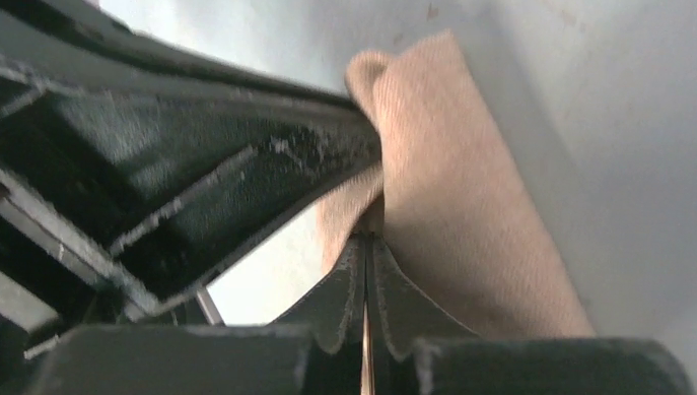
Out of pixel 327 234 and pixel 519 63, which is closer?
pixel 519 63

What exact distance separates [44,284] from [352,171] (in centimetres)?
8.4

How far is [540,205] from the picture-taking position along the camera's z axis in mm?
109

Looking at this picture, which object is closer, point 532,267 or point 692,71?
point 692,71

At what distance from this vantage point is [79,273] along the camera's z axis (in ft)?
0.376

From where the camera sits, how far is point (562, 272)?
107mm

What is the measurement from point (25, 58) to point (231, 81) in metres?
0.047

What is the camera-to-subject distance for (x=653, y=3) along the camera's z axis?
80 millimetres

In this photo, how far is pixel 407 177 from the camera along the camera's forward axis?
0.380 feet

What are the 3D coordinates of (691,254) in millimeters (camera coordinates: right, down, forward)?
(70, 12, 85)

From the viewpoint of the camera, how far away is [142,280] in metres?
0.119

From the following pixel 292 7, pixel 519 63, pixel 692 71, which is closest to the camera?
pixel 692 71

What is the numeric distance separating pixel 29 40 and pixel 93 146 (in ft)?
0.085

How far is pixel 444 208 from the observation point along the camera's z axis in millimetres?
113

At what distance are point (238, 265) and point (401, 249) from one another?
0.625 ft

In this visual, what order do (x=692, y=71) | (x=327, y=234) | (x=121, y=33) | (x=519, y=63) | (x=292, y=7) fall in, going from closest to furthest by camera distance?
(x=692, y=71) → (x=519, y=63) → (x=121, y=33) → (x=327, y=234) → (x=292, y=7)

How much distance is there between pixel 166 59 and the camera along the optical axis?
12.2 centimetres

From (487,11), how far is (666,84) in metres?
0.045

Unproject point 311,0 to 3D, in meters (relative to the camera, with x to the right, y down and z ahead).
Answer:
(-0.013, -0.073, 0.162)

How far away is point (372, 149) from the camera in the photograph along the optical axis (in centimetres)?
12.7

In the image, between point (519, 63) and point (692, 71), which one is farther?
point (519, 63)

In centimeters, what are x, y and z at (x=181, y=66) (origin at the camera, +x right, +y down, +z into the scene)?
(-4.6, -3.6, 12.2)

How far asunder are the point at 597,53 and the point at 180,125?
9.8 centimetres
